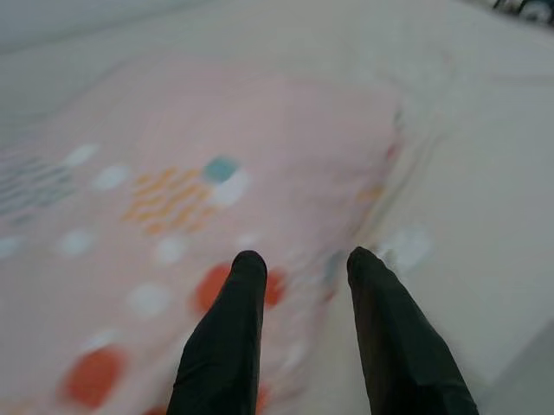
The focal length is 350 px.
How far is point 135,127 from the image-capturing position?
0.929 ft

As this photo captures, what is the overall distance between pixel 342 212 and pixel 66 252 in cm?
20.3

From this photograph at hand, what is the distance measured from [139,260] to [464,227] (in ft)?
1.149

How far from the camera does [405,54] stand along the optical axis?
649 millimetres

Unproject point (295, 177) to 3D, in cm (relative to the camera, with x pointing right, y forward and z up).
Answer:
(1.4, 28.0, 2.3)

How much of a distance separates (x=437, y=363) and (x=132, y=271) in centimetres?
19.3

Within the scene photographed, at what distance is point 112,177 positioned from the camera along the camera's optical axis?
9.86 inches

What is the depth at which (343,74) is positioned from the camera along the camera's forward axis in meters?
0.595

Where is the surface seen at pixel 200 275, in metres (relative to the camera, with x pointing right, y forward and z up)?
(-0.049, 0.222, -0.043)

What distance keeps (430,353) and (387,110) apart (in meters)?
0.380

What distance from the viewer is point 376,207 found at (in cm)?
42.0

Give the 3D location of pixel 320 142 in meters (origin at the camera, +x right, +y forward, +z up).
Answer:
(0.038, 0.313, 0.058)

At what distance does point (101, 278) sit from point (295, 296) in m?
0.123

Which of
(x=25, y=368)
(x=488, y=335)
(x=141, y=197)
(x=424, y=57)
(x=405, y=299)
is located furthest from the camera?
(x=424, y=57)

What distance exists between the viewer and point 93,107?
1.009ft

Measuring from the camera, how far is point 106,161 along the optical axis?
0.850ft

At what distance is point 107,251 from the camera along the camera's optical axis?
220 millimetres

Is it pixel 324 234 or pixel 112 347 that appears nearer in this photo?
pixel 112 347

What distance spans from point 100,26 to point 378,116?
74.4 cm

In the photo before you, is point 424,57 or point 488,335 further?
point 424,57

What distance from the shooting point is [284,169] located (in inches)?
11.00

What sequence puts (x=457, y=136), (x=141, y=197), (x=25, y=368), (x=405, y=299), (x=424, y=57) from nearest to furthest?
(x=405, y=299)
(x=25, y=368)
(x=141, y=197)
(x=457, y=136)
(x=424, y=57)

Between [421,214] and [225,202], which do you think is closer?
[225,202]
